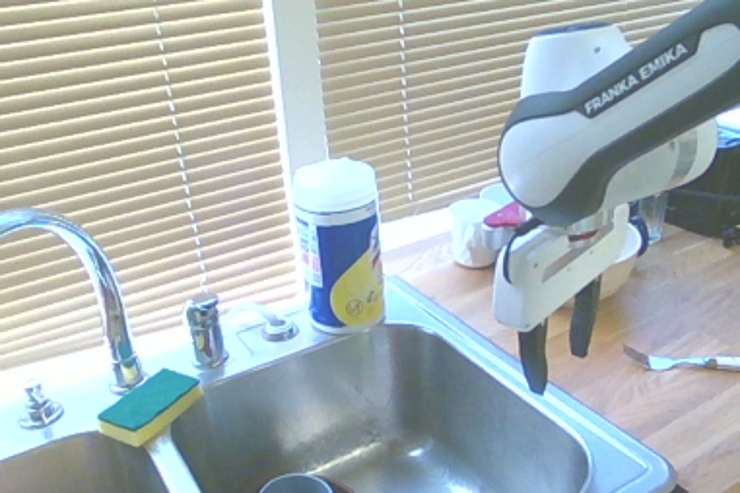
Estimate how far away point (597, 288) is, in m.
0.792
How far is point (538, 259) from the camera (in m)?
0.668
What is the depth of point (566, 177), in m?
0.533
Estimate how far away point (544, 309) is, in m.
0.697
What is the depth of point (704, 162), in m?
0.595
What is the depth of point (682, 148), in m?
0.574
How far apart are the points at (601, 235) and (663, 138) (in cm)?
29.6
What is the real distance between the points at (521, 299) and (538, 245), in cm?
5.0
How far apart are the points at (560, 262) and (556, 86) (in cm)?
16.7
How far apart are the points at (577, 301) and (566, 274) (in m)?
0.094
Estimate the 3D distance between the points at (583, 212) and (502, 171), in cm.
6.9
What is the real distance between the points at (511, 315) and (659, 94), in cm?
27.1
